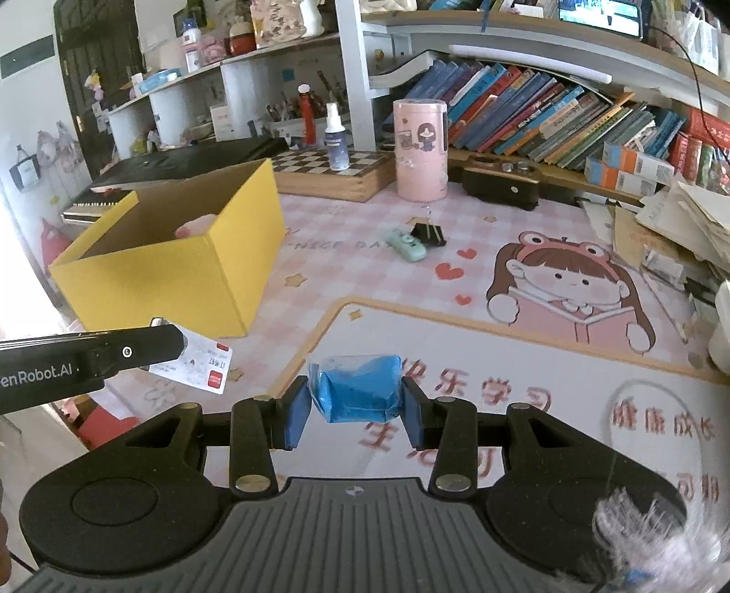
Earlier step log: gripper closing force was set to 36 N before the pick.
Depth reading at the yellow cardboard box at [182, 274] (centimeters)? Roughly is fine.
28 centimetres
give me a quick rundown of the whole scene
A black gripper is working over a desk with a pink checked mat that has a cartoon girl and Chinese characters printed on it. A yellow open box sits on the left, and a pink cylinder and a checkered board are toward the back. Shelves behind hold a row of leaning books and assorted clutter.
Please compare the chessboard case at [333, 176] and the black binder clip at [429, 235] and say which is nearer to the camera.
The black binder clip
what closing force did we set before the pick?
The closing force was set to 36 N.
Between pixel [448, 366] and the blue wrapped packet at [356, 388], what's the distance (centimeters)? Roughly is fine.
17 centimetres
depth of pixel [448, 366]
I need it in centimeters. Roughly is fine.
28 centimetres
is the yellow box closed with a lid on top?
No, it's open.
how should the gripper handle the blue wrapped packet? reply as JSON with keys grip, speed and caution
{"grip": "light, even pressure from both sides", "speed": "slow", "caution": "avoid crushing or tearing the clear wrapping"}
